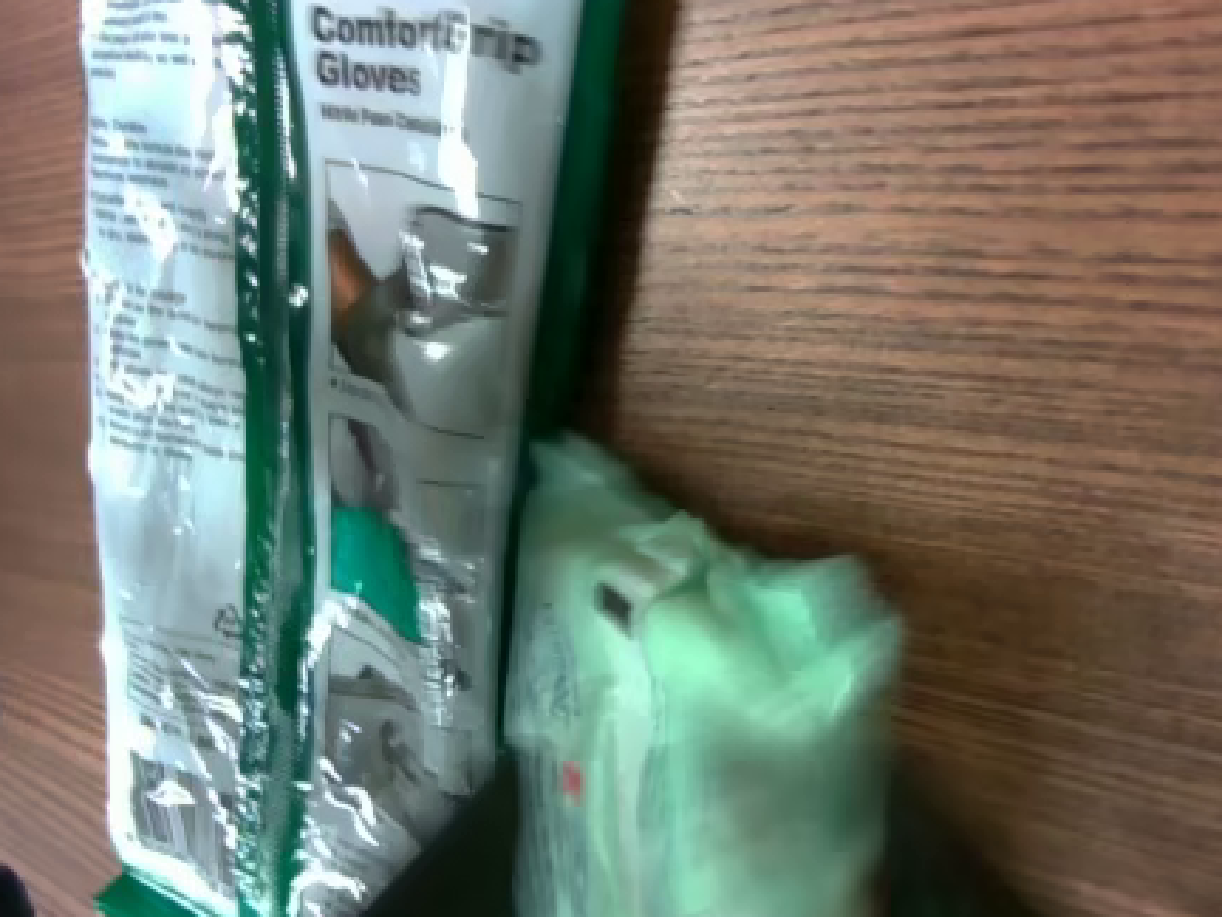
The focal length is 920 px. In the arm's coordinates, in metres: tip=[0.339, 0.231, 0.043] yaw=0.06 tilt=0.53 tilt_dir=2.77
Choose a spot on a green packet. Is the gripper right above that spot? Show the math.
Green packet: at (705, 655)
Spot straight below the gripper: (801, 683)
Error right in the picture ~ -0.013 m
Error up in the picture ~ 0.002 m
Picture right, in the arm's axes = (cos(yaw), sin(yaw)) = (cos(0.06), sin(0.06)) = (0.998, 0.060)
Picture up, in the arm's axes = (-sin(yaw), cos(yaw)) = (-0.060, 0.998)
Move = error right * picture right + error up * picture up = -0.013 * (0.998, 0.060) + 0.002 * (-0.060, 0.998) = (-0.013, 0.001) m
Target = tip + move = (0.339, 0.231) + (-0.013, 0.001) = (0.326, 0.232) m
Distance to move = sqrt((-0.013)**2 + 0.001**2) = 0.013 m
Lined up (within 0.02 m)? 0.013 < 0.02, so yes
